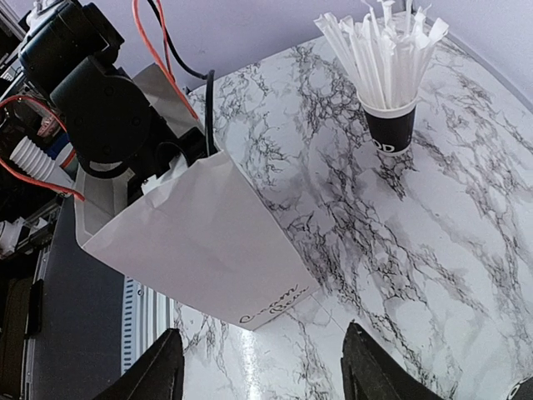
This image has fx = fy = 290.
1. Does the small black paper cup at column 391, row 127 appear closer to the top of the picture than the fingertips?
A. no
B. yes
B
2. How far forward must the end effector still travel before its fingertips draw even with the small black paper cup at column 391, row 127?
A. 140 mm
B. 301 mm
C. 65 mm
B
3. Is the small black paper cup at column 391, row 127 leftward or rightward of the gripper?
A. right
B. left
A
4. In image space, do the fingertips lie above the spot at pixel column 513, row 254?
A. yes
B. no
B
